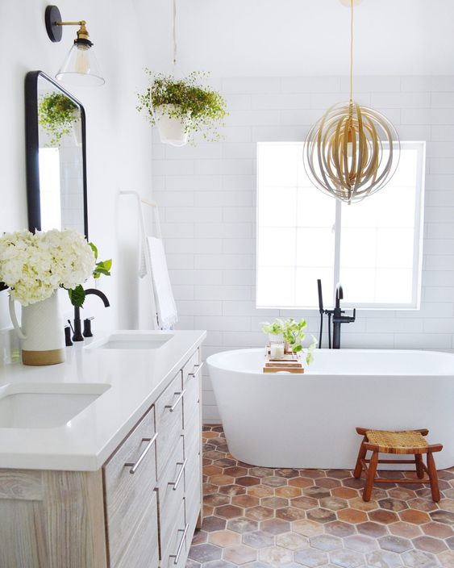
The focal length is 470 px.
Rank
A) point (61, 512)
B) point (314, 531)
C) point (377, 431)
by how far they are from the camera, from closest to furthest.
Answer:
point (61, 512) < point (314, 531) < point (377, 431)

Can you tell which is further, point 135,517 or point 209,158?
point 209,158

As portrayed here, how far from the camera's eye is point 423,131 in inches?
142

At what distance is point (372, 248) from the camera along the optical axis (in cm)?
387

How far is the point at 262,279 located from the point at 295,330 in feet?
2.44

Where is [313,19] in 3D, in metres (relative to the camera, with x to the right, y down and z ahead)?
(0.59, -1.80, 3.24)

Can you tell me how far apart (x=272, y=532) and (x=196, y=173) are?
2553mm

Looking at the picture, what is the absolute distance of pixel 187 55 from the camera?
3.52 meters

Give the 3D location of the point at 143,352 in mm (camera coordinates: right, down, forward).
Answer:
(-309, 256, 1764)

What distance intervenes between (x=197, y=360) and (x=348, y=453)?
1375 mm

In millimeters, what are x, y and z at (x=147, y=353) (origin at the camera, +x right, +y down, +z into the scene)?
(-292, 258, 1753)

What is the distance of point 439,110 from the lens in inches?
142

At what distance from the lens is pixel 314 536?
7.59 feet

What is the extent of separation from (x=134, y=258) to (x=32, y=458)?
7.51 feet

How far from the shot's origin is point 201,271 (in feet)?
12.4

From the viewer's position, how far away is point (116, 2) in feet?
9.14

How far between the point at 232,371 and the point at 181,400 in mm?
1156

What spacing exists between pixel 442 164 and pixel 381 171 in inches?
18.0

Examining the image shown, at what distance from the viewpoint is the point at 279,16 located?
10.6 ft

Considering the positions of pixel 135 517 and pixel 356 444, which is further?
pixel 356 444

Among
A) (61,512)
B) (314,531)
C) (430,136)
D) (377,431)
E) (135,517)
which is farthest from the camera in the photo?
(430,136)

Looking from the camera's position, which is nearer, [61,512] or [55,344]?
[61,512]

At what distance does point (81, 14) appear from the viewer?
2264 mm
